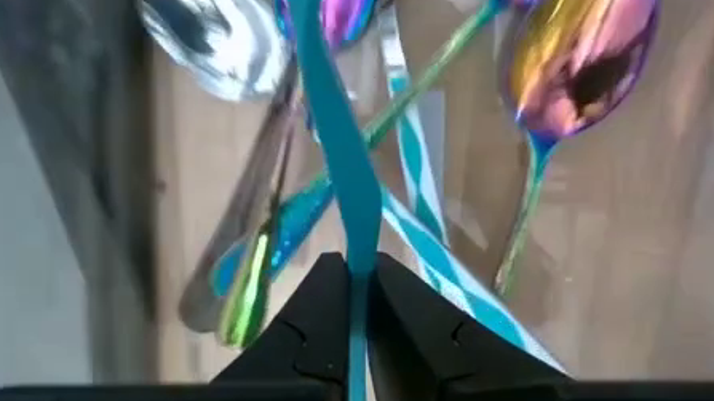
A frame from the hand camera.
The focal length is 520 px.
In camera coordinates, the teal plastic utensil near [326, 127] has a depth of 94 mm.
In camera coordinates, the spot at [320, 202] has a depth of 164 mm.
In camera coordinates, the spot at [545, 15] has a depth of 143 mm.
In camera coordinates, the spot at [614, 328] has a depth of 176 mm.
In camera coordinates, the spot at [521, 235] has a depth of 171 mm.
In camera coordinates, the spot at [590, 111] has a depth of 147 mm.
